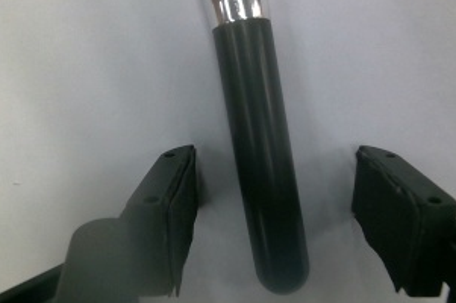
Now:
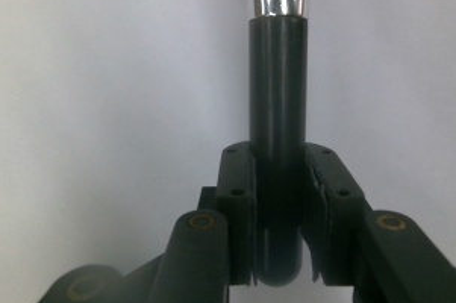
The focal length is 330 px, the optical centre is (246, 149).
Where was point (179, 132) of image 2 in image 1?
[161, 90]
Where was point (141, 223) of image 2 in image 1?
[112, 202]
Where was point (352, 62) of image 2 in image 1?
[397, 7]
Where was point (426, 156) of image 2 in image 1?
out of view
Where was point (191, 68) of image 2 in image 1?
[179, 3]
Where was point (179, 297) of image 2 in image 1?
on the gripper
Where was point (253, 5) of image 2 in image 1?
moved
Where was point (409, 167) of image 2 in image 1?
[453, 152]
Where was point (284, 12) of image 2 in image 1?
moved
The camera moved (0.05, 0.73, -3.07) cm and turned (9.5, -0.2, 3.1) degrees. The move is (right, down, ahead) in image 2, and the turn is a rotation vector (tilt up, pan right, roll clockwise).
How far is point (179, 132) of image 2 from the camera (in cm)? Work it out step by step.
Match in image 1: (161, 90)
Lens distortion: small
With the camera's turn undone = (161, 90) rotated by (-9.5, 0.2, -3.1) degrees = (162, 150)
Disparity in y = 150 - 132 = 18 px
Pixels from centre = 150 - 149 = 1 px
Depth = (focal length * move down - pixels from centre * move ahead) / disparity = (330 * 0.73 - 1 * (-3.07)) / 18 = (240.9 - (-3.07)) / 18 = 243.97 / 18 = 13.6 cm
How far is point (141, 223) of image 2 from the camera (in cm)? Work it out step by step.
Match in image 1: (112, 202)
Lens distortion: small
With the camera's turn undone = (112, 202) rotated by (-9.5, 0.2, -3.1) degrees = (112, 268)
Disparity in y = 268 - 223 = 45 px
Pixels from centre = 268 - 149 = 119 px
Depth = (focal length * move down - pixels from centre * move ahead) / disparity = (330 * 0.73 - 119 * (-3.07)) / 45 = (240.9 - (-365.33)) / 45 = 606.23 / 45 = 13.5 cm
